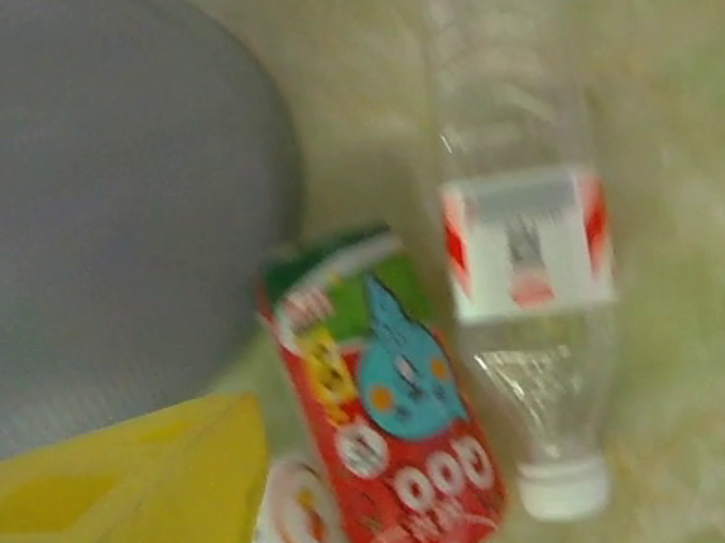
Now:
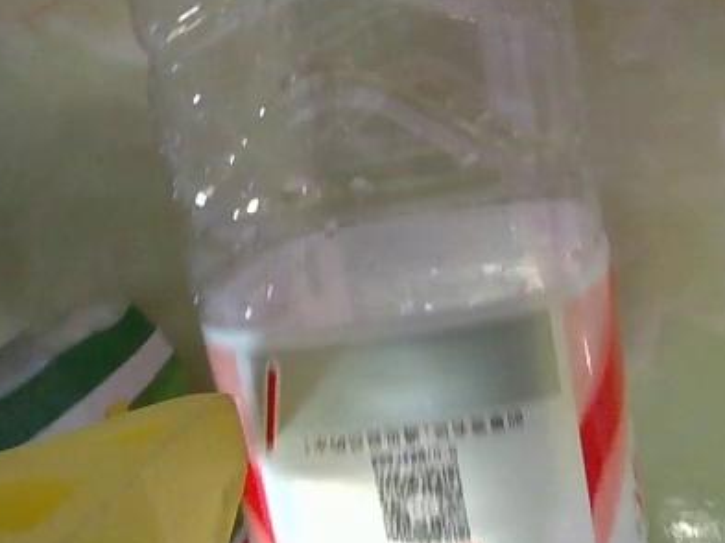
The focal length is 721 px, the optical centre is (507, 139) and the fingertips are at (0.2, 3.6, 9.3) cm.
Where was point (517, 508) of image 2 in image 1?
[561, 250]
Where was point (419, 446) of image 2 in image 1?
[523, 223]
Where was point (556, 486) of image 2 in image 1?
[576, 246]
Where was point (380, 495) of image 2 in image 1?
[509, 243]
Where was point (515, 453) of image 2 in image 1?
[560, 230]
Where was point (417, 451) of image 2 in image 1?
[522, 225]
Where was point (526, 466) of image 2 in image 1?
[565, 236]
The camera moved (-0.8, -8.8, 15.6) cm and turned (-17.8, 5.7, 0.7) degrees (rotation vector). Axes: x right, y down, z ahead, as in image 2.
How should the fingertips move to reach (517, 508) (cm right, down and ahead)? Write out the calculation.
In image 1: (561, 250)
Lens distortion: small
Corrected for the turn = (561, 250) rotated by (17.8, -5.7, -0.7) degrees = (489, 24)
Shift in y = 24 - 508 = -484 px
Pixels from centre = 24 - 139 = -115 px
Depth = (focal length * move down - pixels from centre * move ahead) / shift = (721 * (-8.8) - (-115) * 15.6) / (-484) = (-6344.8 - (-1794)) / (-484) = -4550.8 / (-484) = 9.4 cm
Right of the camera = (x - centre x) * depth / focal length = (517 - 507) * 9.4 / 721 = 0.1 cm
Down from the camera = (y - centre y) * depth / focal length = (508 - 139) * 9.4 / 721 = 4.8 cm
Offset = (right, down, depth) - fingertips = (0.1, 4.8, 9.4) - (0.2, 3.6, 9.3) = (-0.1, 1.2, 0.1) cm
Between the fingers? maybe
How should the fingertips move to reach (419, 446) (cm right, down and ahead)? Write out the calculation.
In image 1: (523, 223)
Lens distortion: small
Corrected for the turn = (523, 223) rotated by (17.8, -5.7, -0.7) degrees = (450, -3)
Shift in y = -3 - 446 = -449 px
Pixels from centre = -3 - 139 = -142 px
Depth = (focal length * move down - pixels from centre * move ahead) / shift = (721 * (-8.8) - (-142) * 15.6) / (-449) = (-6344.8 - (-2215.2)) / (-449) = -4129.6 / (-449) = 9.2 cm
Right of the camera = (x - centre x) * depth / focal length = (419 - 507) * 9.2 / 721 = -1.1 cm
Down from the camera = (y - centre y) * depth / focal length = (446 - 139) * 9.2 / 721 = 3.9 cm
Offset = (right, down, depth) - fingertips = (-1.1, 3.9, 9.2) - (0.2, 3.6, 9.3) = (-1.3, 0.3, -0.1) cm
Between the fingers? yes
